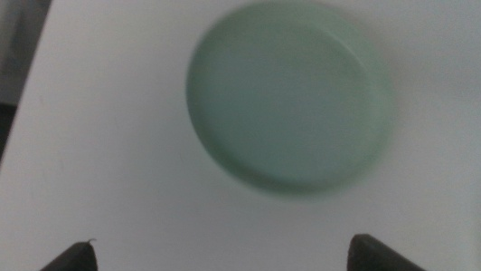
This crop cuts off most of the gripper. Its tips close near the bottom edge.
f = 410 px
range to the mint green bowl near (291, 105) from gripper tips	29 cm.
